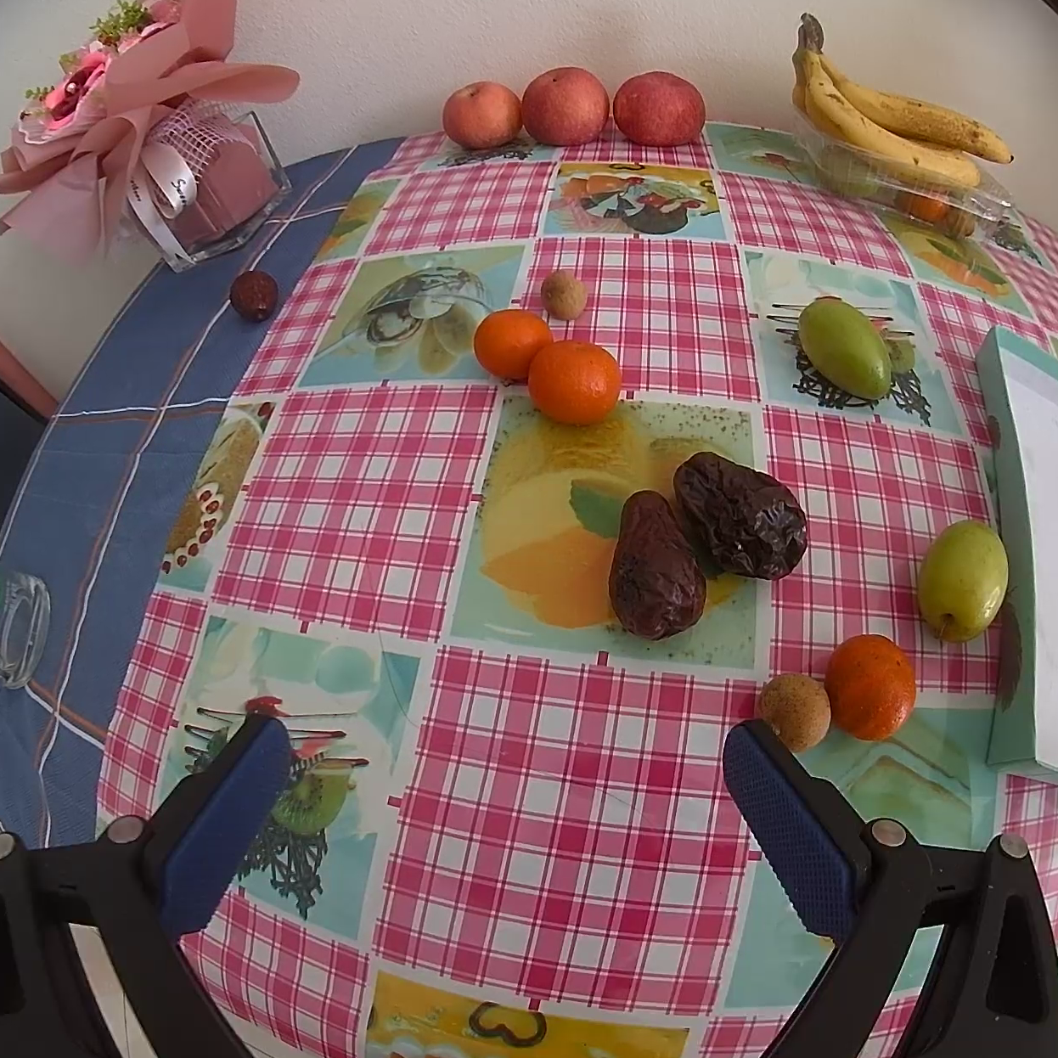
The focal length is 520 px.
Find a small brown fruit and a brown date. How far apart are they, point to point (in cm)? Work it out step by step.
Small brown fruit: at (792, 701), depth: about 14.2 cm
Brown date: at (655, 590), depth: about 15.8 cm
Offset across the image: about 5.6 cm
Depth offset = 15.8 - 14.2 = 1.6 cm
Distance = sqrt(offset across the image^2 + depth offset^2) = sqrt(5.6^2 + 1.6^2) = 5.8 cm
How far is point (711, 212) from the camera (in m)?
0.26
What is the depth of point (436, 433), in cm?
23.5
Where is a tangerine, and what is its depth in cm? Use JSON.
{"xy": [868, 682], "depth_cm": 13.3}
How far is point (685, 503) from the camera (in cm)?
18.4
